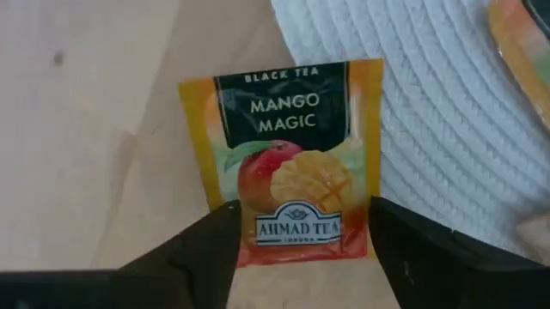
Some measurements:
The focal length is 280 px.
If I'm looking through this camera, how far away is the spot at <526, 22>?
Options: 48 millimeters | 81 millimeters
81 millimeters
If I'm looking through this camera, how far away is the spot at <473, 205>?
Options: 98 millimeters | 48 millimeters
98 millimeters
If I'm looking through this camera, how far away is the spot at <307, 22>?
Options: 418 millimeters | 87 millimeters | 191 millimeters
87 millimeters
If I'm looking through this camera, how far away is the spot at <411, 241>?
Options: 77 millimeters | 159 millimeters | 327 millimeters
77 millimeters
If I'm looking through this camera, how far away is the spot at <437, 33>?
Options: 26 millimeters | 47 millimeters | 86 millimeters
86 millimeters
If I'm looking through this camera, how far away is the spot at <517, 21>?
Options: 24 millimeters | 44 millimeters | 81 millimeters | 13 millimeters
81 millimeters
